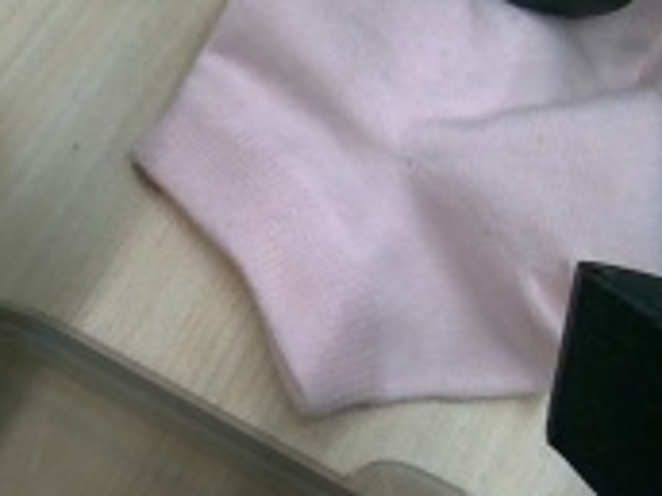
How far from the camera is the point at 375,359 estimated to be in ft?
0.530

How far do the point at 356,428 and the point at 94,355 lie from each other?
0.165ft

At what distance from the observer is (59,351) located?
149mm

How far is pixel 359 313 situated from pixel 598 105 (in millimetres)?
62

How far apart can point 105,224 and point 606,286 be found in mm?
100

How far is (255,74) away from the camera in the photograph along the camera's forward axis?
0.579 feet

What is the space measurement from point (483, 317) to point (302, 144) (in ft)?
0.160

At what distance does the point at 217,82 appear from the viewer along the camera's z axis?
0.174 metres

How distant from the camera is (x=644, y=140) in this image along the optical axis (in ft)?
0.571

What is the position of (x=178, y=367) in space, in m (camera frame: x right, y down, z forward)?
(-0.029, 0.022, 0.154)

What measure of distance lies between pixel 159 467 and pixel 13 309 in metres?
0.041

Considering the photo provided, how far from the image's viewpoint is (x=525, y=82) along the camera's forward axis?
0.183 meters

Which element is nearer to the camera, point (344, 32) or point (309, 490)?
point (309, 490)

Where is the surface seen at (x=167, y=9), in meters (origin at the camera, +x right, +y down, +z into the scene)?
(-0.036, -0.052, 0.184)

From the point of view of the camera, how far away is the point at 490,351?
0.167 m

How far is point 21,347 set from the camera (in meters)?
0.148

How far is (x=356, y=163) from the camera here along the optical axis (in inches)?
6.75

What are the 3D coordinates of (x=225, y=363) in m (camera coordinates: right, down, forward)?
(-0.020, 0.022, 0.156)

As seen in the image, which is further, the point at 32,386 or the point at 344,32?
the point at 344,32

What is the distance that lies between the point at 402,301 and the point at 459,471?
0.034 metres

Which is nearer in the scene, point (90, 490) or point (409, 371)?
point (90, 490)
